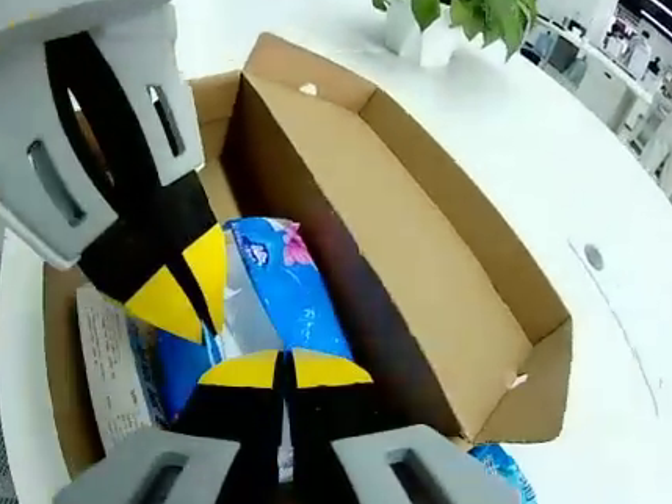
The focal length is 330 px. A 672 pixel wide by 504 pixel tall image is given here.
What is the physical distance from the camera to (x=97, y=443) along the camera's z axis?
105 mm

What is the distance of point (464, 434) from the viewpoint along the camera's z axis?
11.5 centimetres

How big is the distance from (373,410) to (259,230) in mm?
111

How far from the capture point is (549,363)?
0.163 metres

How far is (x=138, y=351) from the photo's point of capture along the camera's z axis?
137mm

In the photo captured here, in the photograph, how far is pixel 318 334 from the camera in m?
0.151

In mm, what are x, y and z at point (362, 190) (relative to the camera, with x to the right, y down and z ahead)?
(17, -39, 205)

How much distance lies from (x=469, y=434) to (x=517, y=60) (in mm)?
952

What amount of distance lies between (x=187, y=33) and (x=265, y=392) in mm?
636

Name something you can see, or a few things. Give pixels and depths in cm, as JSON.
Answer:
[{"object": "white leaflet", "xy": [108, 368], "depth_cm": 12.1}, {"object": "brown cardboard shoe box", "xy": [409, 244], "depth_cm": 19.4}, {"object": "soft blue tissue pack", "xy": [287, 282], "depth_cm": 15.4}]

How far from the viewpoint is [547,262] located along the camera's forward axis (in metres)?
0.300

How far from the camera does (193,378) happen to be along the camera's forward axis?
12.2 centimetres

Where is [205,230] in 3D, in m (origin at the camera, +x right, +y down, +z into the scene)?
(-0.046, -0.007, 0.111)

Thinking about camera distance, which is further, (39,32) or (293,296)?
(293,296)

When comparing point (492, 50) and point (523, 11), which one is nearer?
point (523, 11)

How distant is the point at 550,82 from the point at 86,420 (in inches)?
41.23

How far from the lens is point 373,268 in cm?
15.1

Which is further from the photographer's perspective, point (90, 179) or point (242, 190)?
point (242, 190)
